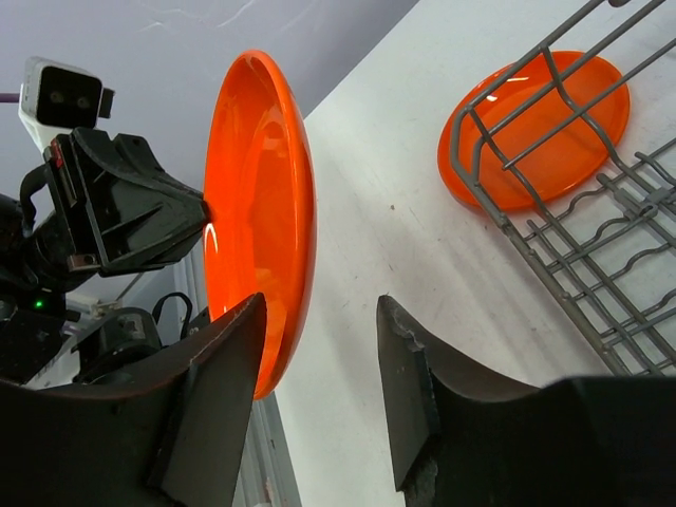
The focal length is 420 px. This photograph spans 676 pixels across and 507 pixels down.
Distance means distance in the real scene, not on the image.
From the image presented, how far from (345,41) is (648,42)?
383 mm

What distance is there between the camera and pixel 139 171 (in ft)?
0.922

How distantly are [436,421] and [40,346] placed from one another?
389 mm

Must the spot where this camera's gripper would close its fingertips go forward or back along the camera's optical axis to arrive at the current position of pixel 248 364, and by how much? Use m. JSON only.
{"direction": "back", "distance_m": 0.031}

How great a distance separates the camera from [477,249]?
1.134ft

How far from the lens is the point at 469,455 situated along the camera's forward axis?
56 mm

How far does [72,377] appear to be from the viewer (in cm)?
39.1

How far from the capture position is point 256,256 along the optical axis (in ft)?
0.709

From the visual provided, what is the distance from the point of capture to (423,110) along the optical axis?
45.3 centimetres

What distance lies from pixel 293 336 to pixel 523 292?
230 millimetres

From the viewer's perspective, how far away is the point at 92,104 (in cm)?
30.8

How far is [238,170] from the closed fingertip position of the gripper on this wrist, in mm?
115

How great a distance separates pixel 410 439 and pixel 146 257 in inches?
9.43

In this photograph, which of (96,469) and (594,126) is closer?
(96,469)

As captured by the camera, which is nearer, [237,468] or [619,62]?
[237,468]

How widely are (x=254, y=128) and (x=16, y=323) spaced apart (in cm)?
26.6

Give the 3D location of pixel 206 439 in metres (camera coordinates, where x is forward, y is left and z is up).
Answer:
(0.083, 0.027, -0.036)

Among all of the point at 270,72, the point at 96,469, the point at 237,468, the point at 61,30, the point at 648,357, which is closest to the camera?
the point at 96,469

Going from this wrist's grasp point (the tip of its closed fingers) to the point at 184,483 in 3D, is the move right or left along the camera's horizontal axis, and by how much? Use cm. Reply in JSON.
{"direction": "left", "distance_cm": 2.2}

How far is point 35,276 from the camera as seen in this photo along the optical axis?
322 millimetres

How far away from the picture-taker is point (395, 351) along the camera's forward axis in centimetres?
10.4

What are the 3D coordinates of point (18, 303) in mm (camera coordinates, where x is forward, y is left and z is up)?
(321, 251, -35)

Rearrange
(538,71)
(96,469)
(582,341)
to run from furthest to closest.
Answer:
(538,71)
(582,341)
(96,469)

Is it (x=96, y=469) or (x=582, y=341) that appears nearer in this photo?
(x=96, y=469)

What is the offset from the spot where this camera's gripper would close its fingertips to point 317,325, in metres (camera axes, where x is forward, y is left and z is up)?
(0.281, 0.015, -0.052)

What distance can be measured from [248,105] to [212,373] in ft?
0.515

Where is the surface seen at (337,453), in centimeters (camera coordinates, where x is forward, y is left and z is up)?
(35.6, 0.1, -16.8)
